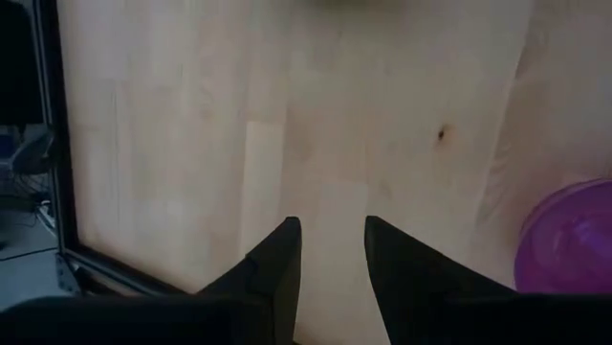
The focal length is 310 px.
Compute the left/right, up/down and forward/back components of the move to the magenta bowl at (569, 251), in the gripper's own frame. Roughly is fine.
Right by 17 centimetres, down by 7 centimetres, forward by 9 centimetres
